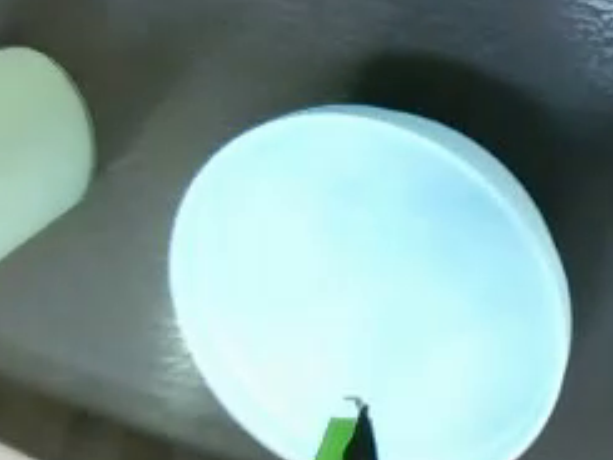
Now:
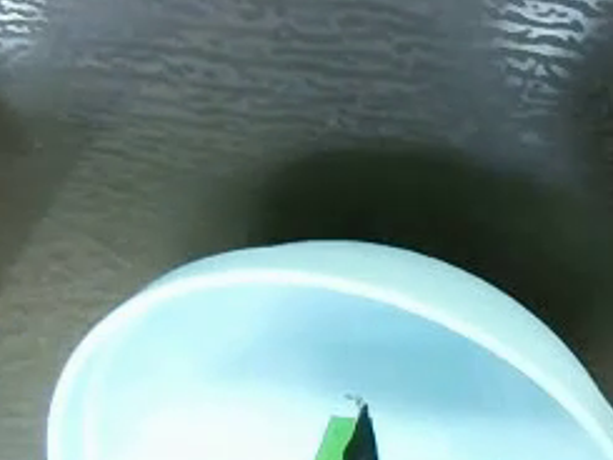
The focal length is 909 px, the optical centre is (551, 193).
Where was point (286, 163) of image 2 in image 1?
[362, 62]
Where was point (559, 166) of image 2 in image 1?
[548, 82]
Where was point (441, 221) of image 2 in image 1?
[465, 112]
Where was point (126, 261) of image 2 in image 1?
[236, 122]
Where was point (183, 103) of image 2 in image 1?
[294, 13]
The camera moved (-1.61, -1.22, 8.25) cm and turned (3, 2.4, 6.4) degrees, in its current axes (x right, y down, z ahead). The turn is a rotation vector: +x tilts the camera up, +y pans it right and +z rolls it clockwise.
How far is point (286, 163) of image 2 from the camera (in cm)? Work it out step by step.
Same point in image 1: (362, 62)
Lens distortion: too large to triangulate
Estimated depth: about 18.3 cm
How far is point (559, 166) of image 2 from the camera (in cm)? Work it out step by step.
Same point in image 1: (548, 82)
Lens distortion: small
Corrected for the turn = (548, 82) rotated by (-3, -2.4, -6.4) degrees = (500, 133)
Shift in x = 500 - 559 = -59 px
Pixels from centre = 500 - 551 = -51 px
Depth = (focal length * move right - pixels from centre * move ahead) / shift = (909 * (-1.61) - (-51) * 8.25) / (-59) = (-1463.49 - (-420.75)) / (-59) = -1042.74 / (-59) = 17.7 cm
